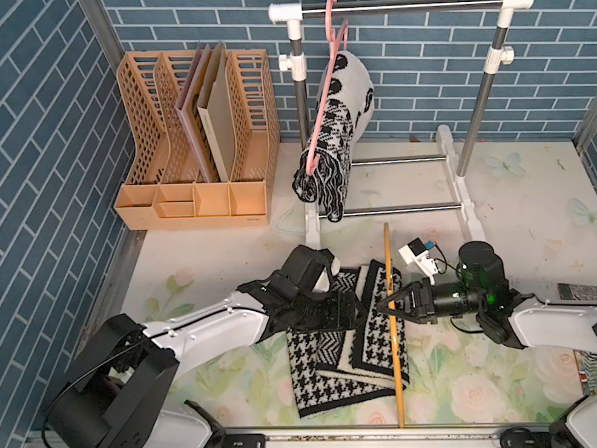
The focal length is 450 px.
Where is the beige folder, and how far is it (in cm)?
(217, 120), 89.8 cm
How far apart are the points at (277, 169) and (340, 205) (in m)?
0.316
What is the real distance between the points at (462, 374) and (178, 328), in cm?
56.8
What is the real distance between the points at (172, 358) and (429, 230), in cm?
69.6
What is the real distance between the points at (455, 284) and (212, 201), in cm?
59.6
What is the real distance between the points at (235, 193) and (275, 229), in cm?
12.6
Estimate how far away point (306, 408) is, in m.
0.787
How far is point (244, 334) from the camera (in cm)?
58.8
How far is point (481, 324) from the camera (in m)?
0.726
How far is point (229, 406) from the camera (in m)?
0.807
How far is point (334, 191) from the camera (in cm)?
86.9
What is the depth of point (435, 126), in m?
1.227
